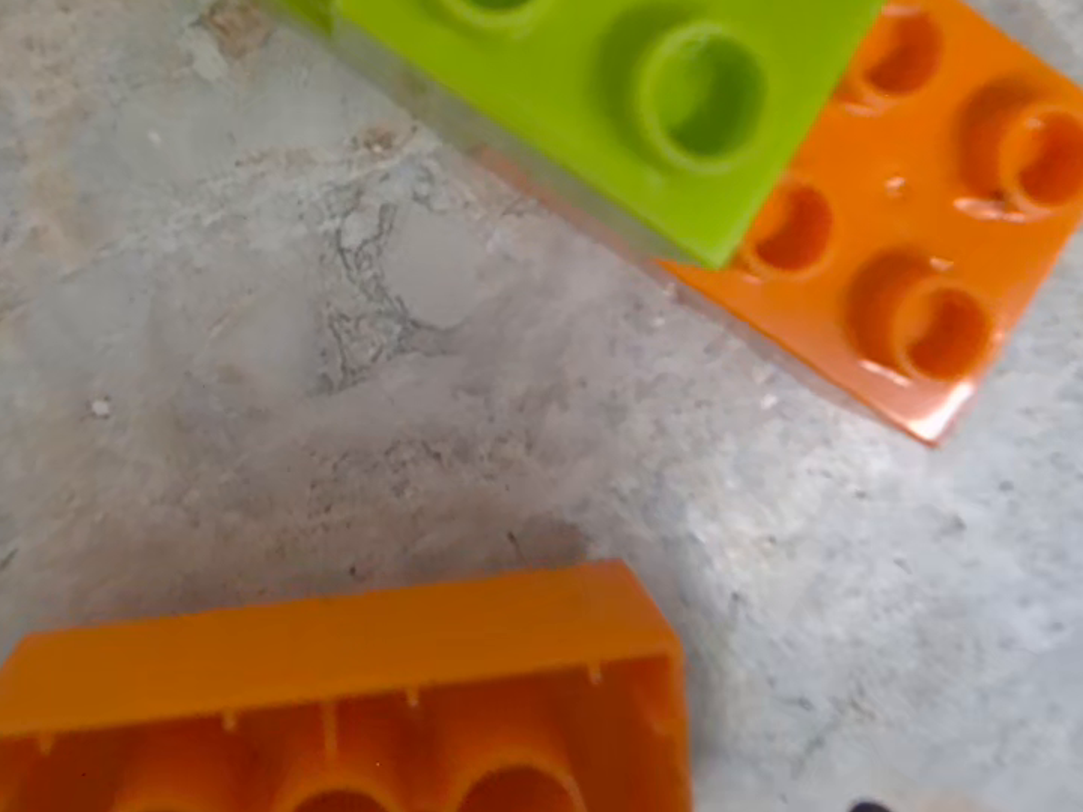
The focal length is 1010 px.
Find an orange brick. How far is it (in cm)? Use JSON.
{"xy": [952, 166], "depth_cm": 9.9}
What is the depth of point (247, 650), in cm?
9.7
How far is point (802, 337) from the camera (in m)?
0.10
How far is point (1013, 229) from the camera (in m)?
0.10
